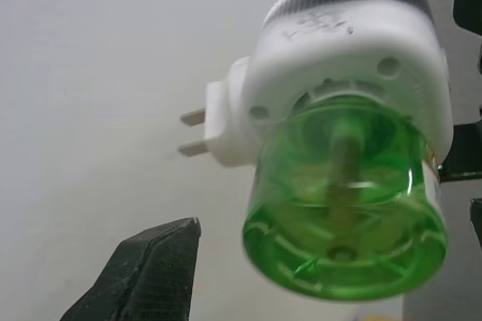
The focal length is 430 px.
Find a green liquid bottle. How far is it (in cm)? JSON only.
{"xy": [345, 222], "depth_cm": 9.2}
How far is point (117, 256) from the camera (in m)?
0.079
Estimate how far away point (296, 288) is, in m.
0.101
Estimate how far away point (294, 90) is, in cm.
9.9
